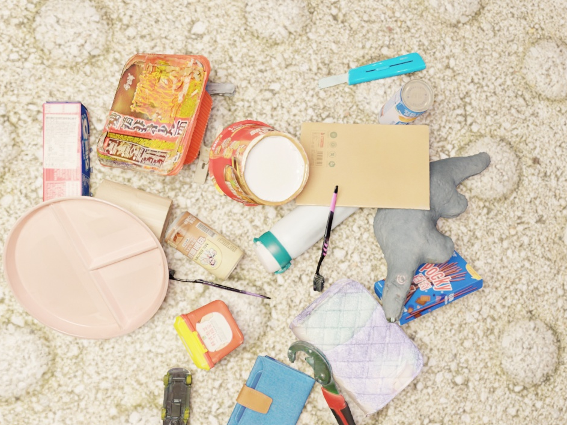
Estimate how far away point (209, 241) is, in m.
0.828
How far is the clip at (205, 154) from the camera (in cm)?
89.1
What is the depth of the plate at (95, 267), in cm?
79.6
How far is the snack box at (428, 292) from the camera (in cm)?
90.7
